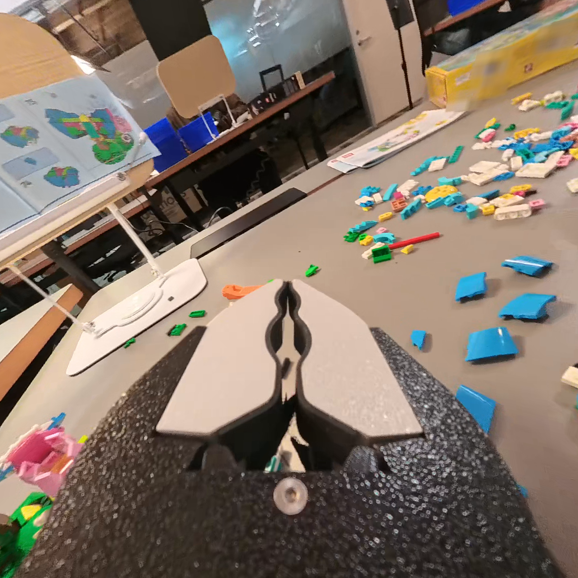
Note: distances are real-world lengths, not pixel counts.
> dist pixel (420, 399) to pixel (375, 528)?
approx. 3.5 cm
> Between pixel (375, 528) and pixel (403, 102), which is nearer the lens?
pixel (375, 528)
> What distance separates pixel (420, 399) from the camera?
approx. 7.0 cm
